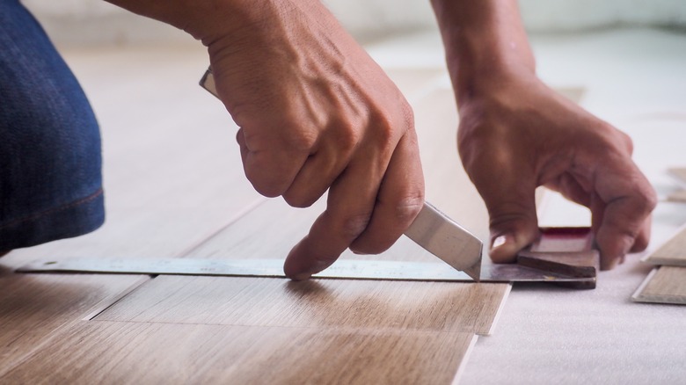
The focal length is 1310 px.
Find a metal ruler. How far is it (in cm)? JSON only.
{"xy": [276, 271], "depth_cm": 64.1}
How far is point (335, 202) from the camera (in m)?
0.553
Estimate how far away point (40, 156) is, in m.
0.660
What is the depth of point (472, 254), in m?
0.608
